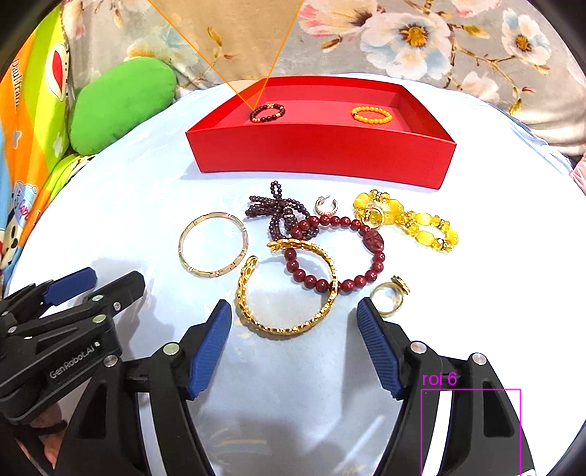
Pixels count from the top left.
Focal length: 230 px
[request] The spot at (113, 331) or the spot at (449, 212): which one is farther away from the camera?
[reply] The spot at (449, 212) is more distant.
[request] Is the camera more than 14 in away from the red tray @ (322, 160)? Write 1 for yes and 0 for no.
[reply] 0
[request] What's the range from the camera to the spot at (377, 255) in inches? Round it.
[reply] I'd say 5 in.
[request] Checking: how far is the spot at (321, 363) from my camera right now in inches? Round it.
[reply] About 4 in.
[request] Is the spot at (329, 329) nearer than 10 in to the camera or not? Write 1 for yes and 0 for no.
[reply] 1
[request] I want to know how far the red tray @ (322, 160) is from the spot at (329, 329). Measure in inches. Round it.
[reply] 5 in
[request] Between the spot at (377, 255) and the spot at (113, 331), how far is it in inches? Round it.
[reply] Looks like 6 in.
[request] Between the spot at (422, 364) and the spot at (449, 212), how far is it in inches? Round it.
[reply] Roughly 6 in in a straight line.
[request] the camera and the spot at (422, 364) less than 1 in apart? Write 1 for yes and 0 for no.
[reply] 0
